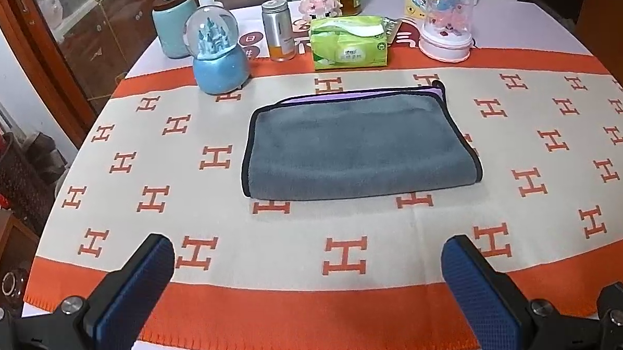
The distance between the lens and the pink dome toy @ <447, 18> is 511 millimetres.
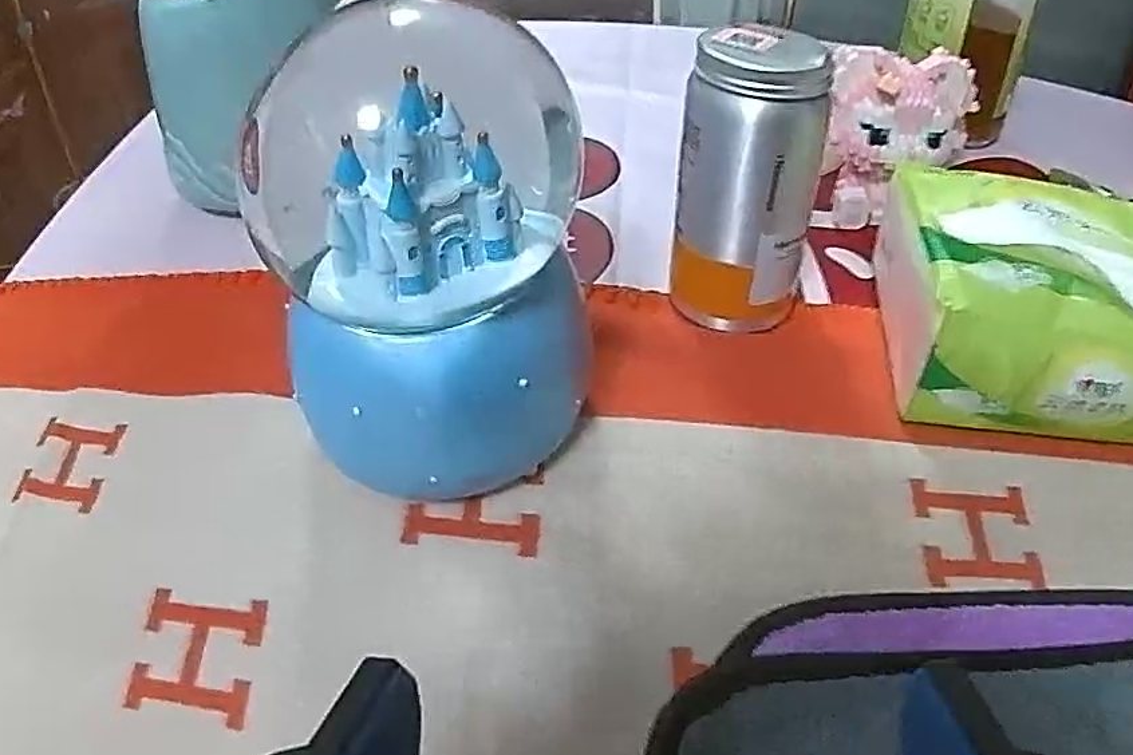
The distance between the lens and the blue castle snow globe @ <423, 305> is 222 millimetres.
